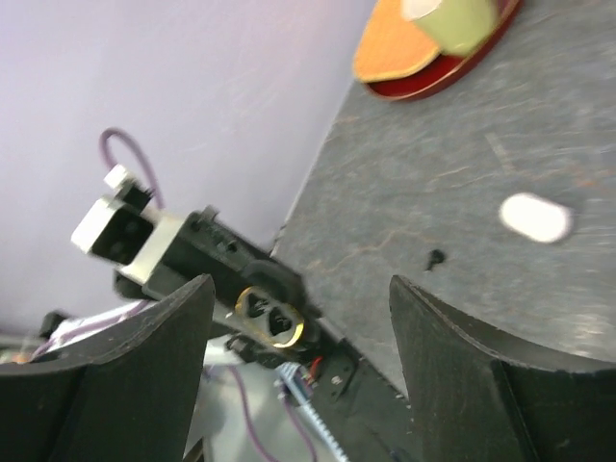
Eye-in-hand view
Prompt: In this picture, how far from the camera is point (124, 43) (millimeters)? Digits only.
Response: 608

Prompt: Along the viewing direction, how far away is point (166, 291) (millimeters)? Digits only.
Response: 272

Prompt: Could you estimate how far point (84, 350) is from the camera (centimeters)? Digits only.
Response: 7.8

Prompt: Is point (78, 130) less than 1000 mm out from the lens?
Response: Yes

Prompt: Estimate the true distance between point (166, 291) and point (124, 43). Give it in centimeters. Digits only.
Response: 52.3

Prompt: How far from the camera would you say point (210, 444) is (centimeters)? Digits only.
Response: 74.5

